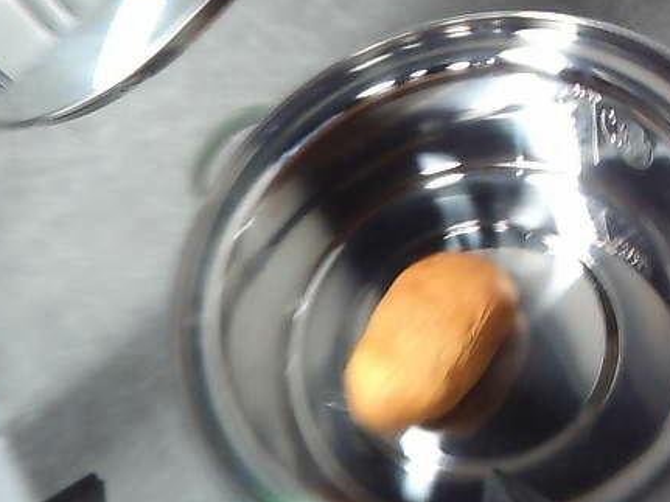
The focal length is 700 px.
Along its longest axis, how long is the potato (mm)?
Answer: 90 mm.
Let's figure out how wide the potato is. Give it in mm.
Answer: Approximately 55 mm.
